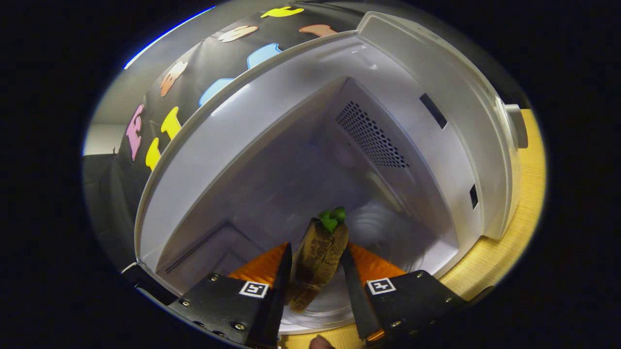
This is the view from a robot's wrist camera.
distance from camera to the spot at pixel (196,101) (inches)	13.7
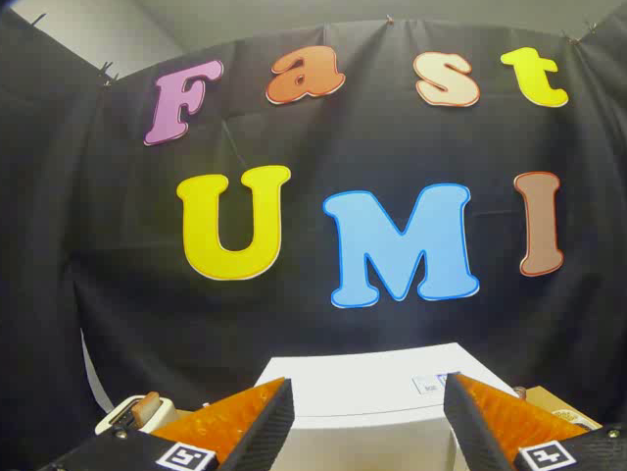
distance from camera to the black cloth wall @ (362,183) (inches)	28.7
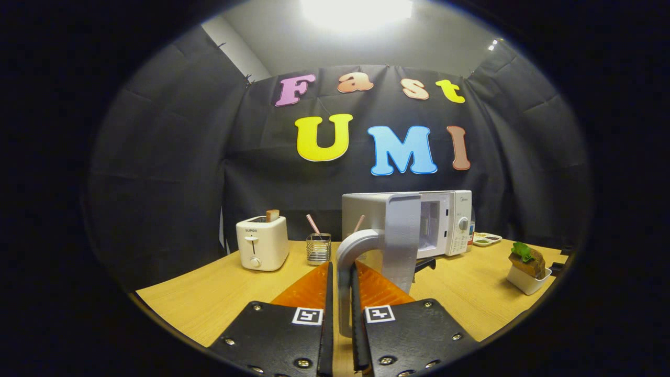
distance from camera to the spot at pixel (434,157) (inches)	30.5
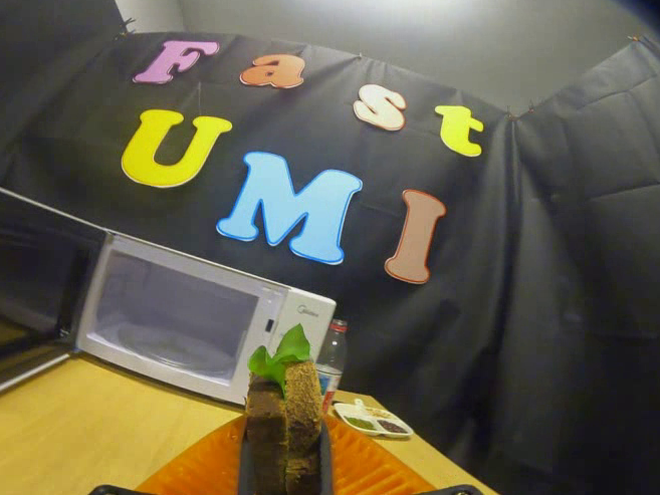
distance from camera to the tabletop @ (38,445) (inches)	5.3
